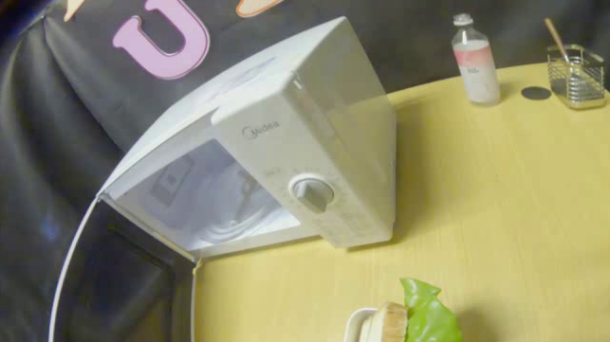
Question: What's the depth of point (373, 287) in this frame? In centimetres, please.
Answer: Approximately 31.7 cm.

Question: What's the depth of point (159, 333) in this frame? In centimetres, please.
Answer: Approximately 40.4 cm.

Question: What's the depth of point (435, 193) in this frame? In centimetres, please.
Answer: Approximately 37.2 cm.

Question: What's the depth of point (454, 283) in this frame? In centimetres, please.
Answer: Approximately 26.3 cm.

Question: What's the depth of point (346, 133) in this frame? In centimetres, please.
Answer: Approximately 30.2 cm.

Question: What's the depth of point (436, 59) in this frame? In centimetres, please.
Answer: Approximately 56.0 cm.

